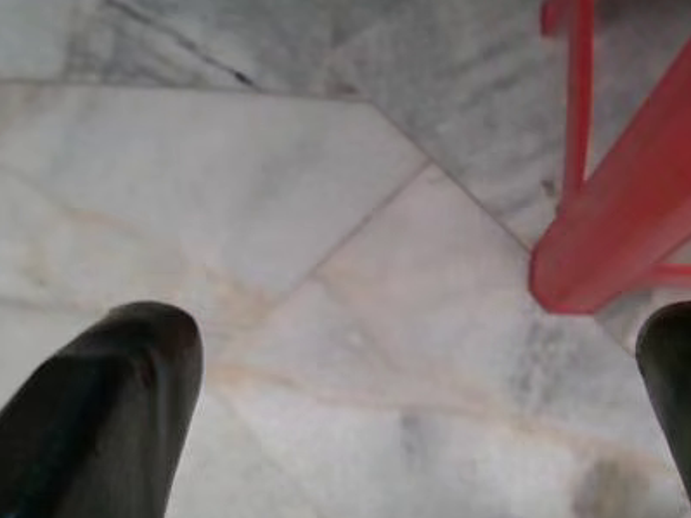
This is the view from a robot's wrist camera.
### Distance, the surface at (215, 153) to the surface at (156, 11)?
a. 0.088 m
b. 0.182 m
b

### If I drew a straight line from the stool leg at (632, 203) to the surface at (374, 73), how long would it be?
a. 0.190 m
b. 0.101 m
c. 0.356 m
c

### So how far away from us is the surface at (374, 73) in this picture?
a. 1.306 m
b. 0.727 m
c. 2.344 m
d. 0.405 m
b

